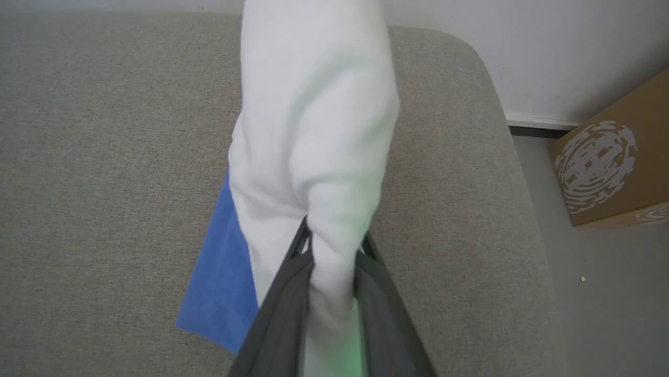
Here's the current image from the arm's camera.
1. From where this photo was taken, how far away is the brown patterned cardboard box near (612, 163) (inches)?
22 in
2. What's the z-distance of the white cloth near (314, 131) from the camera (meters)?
0.08 m
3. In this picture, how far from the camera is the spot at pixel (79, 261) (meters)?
0.19 m
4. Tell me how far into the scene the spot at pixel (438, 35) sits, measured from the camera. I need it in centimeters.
38 cm
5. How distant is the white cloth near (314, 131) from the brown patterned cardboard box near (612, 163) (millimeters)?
803 mm
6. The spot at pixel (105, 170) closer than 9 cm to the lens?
nope
